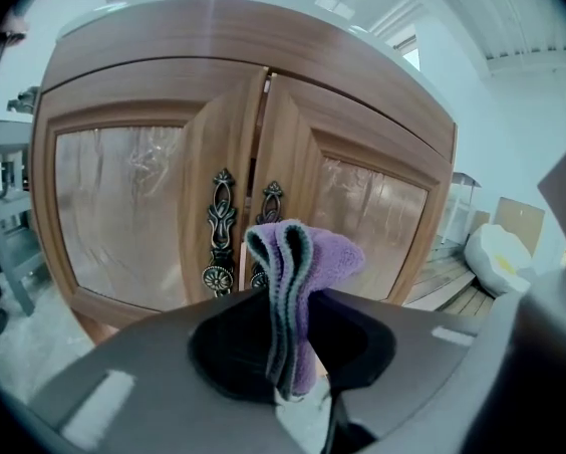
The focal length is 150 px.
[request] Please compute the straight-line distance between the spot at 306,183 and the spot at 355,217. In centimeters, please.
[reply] 6.4
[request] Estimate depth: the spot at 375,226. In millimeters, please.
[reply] 149
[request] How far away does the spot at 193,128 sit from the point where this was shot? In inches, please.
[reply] 3.2
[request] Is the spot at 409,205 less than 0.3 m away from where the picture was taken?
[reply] yes
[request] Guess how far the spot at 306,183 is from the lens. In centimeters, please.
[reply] 11.1
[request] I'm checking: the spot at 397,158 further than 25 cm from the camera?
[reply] no
